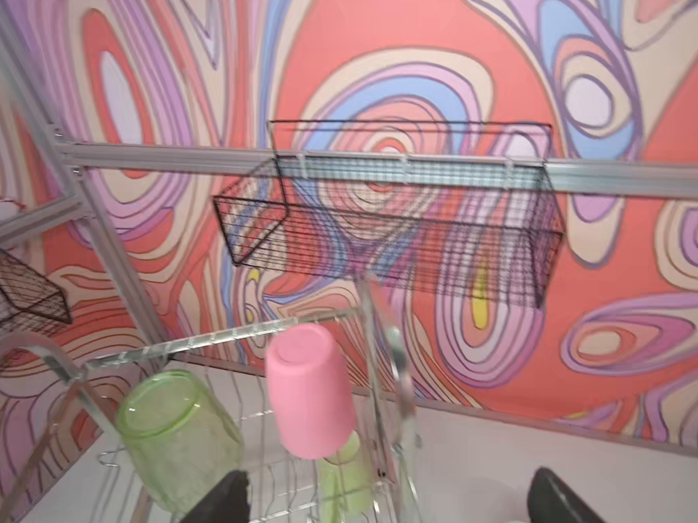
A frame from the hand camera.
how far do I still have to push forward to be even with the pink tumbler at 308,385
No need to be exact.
That'd be 0.16 metres.
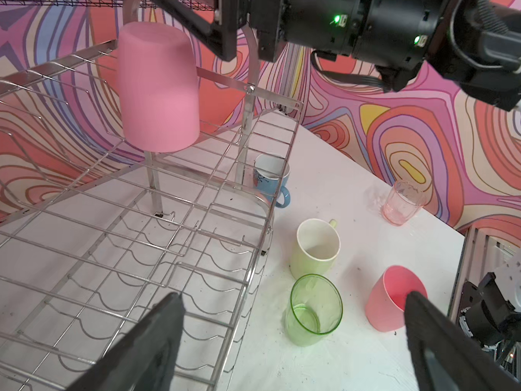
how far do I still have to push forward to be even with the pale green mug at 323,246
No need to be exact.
That'd be 0.32 metres.
